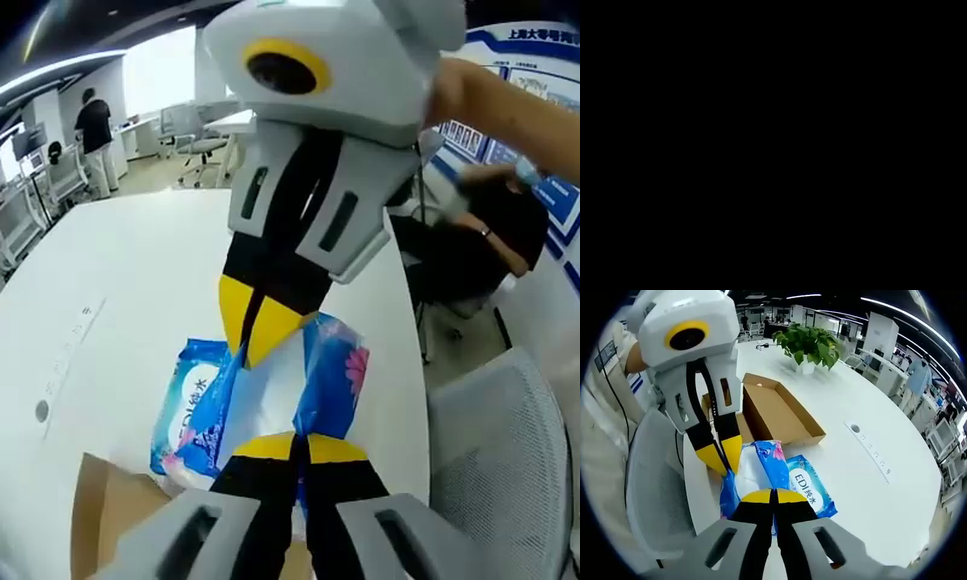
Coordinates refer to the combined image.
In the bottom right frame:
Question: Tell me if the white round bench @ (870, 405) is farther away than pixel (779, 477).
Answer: yes

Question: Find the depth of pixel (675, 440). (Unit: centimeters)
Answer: about 35.5 cm

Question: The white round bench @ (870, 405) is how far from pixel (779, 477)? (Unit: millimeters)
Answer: about 656 mm

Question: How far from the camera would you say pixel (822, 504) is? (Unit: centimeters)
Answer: about 22.7 cm

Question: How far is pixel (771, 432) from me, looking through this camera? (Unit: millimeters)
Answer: about 282 mm

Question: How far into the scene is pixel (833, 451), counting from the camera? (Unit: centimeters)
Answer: about 35.3 cm

